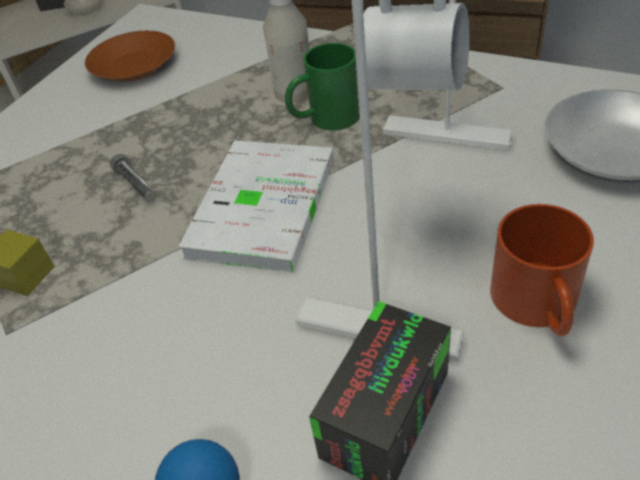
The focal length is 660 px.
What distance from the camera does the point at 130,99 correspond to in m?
0.983

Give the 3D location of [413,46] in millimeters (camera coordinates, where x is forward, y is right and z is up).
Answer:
(531, 75, 156)

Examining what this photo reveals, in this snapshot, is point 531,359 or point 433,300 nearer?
point 531,359

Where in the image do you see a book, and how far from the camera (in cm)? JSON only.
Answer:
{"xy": [259, 206], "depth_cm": 75.5}

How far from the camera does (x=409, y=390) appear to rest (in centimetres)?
51.4

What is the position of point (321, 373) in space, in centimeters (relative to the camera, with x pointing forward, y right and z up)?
(61.8, 0.1, -12.5)

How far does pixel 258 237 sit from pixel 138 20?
637 mm

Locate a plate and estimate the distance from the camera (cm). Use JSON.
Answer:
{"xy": [130, 55], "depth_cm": 106.8}

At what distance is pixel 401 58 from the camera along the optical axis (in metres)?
0.539

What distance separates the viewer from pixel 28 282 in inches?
28.28

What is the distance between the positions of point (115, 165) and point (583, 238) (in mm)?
564

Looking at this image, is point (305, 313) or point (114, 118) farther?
point (114, 118)

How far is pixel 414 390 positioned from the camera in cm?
51.3

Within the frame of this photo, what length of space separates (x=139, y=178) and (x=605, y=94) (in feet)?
1.939

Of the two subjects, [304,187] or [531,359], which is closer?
[531,359]

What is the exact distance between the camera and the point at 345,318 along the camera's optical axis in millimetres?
642

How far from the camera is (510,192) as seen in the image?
2.500 ft

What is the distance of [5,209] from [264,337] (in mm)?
408

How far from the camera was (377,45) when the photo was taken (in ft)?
1.783
